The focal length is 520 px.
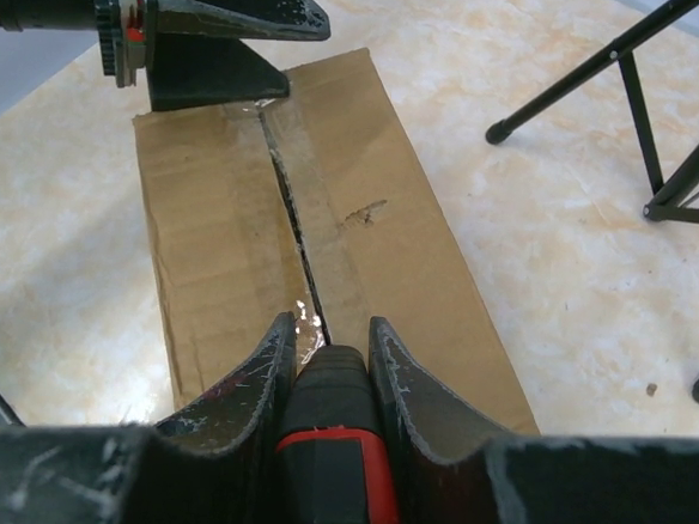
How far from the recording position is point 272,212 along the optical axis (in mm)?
270

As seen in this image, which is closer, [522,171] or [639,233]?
[639,233]

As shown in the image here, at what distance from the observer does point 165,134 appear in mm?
293

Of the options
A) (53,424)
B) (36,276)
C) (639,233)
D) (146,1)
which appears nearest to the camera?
(146,1)

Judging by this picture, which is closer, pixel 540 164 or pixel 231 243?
pixel 231 243

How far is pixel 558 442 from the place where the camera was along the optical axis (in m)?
0.034

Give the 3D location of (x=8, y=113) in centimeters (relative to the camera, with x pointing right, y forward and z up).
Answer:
(-37.3, 56.2, 16.3)

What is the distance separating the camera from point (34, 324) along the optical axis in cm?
45.5

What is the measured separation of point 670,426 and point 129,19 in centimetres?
43.2

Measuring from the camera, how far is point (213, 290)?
9.94 inches

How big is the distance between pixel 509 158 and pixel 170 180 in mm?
328

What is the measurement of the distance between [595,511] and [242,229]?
24.7 cm

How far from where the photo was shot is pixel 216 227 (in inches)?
10.52

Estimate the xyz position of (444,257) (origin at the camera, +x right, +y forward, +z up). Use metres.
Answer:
(0.046, 0.253, 0.002)

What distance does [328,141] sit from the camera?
0.944 feet

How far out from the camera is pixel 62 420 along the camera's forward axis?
418 mm

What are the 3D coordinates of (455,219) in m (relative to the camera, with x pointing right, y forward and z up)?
(0.095, 0.464, 0.038)

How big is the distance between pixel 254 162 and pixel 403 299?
0.114 metres

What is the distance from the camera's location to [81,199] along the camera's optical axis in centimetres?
50.7

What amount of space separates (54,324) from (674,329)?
0.520 metres

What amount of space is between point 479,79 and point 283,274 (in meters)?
0.376

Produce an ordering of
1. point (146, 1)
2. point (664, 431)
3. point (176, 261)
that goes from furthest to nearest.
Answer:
point (664, 431) > point (176, 261) > point (146, 1)
